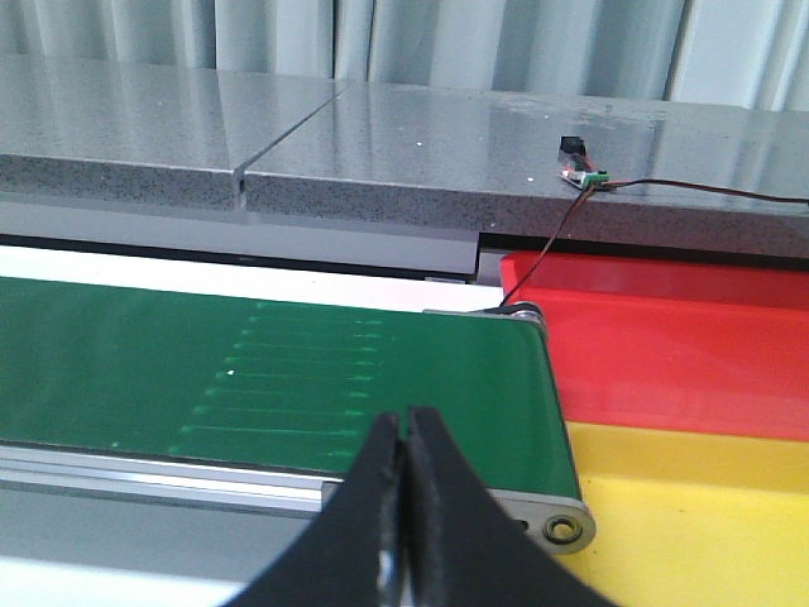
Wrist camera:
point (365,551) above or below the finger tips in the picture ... below
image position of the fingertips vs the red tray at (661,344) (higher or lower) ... lower
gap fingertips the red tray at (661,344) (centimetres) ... 44.9
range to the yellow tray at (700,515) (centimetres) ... 34.5
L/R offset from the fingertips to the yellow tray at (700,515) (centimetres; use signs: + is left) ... -16.1
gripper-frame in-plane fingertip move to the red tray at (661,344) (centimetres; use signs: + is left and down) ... [-20.9, 15.2]
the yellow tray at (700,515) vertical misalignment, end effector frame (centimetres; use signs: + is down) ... 16.6
